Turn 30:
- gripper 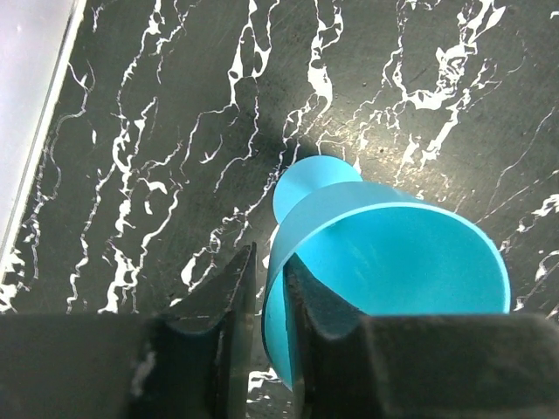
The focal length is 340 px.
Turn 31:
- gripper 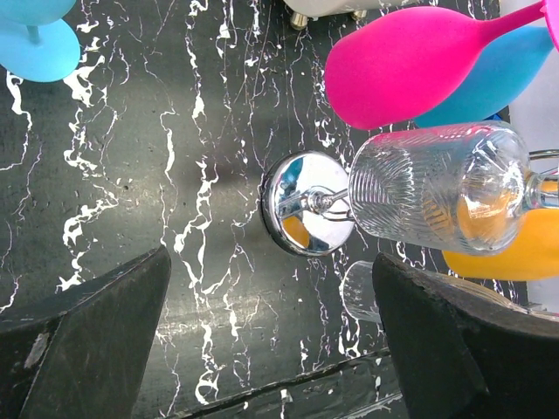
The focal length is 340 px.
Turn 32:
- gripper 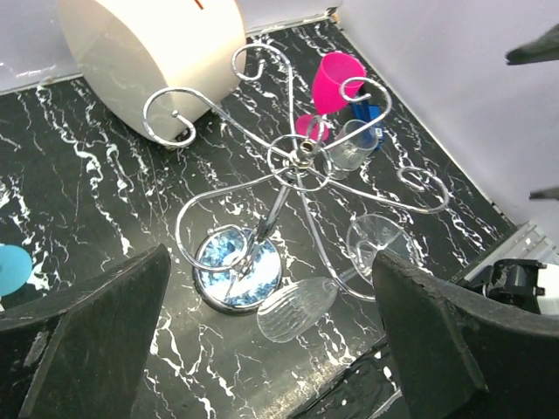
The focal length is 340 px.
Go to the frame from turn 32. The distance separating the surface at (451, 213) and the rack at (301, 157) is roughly 584 mm.
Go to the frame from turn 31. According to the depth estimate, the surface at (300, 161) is 447 mm from the camera.
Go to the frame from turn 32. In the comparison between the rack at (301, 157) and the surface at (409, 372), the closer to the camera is the surface at (409, 372).
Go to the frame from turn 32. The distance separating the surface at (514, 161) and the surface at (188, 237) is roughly 700 mm.
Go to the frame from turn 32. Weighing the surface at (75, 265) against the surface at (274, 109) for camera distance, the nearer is the surface at (75, 265).
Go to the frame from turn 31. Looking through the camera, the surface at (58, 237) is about 328 mm away.
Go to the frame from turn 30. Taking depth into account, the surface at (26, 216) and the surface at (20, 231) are 16 mm apart.
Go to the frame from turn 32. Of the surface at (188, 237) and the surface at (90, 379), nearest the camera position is the surface at (90, 379).
